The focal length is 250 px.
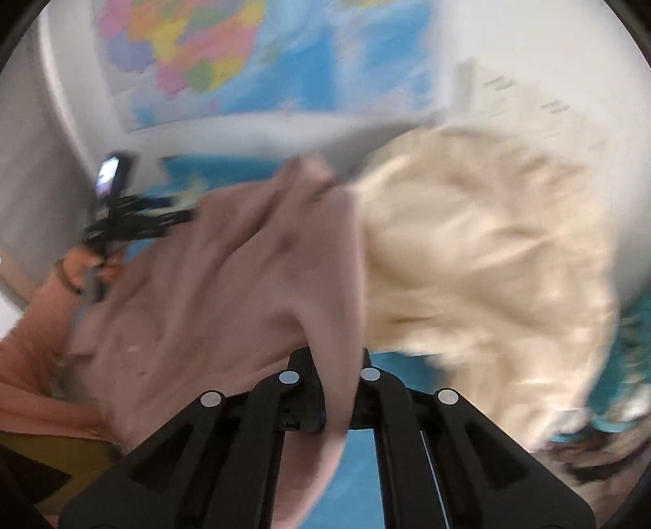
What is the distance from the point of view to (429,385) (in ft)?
0.820

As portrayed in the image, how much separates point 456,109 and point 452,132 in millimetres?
38

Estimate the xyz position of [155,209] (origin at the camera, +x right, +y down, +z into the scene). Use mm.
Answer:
(-242, -78, 291)

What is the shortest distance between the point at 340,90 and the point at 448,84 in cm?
16.5

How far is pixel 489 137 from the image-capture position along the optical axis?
0.864 ft

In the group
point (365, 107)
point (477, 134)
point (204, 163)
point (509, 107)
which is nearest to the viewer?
point (509, 107)

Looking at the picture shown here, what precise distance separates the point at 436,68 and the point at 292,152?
0.315m

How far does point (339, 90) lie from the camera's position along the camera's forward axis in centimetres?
31.8

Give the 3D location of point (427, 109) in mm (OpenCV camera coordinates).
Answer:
(146, -220, 285)

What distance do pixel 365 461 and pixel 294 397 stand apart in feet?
0.727

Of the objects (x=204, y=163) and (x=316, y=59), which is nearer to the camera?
(x=316, y=59)

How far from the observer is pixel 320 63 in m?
0.288

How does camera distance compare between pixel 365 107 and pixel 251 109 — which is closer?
pixel 365 107

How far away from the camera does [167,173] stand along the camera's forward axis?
25.71 inches

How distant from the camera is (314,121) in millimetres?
384

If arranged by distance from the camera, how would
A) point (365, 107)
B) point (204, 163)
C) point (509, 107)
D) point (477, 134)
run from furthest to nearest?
point (204, 163) > point (365, 107) > point (477, 134) > point (509, 107)

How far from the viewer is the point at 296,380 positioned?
7.6 cm

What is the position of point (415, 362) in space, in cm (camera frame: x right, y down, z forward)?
(10.7, 11.8, 26.9)

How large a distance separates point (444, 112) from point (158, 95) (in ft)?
2.202

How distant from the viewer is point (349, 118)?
353 mm

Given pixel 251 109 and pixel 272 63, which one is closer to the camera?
pixel 272 63

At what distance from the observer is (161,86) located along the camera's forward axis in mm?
406

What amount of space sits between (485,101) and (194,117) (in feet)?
1.972
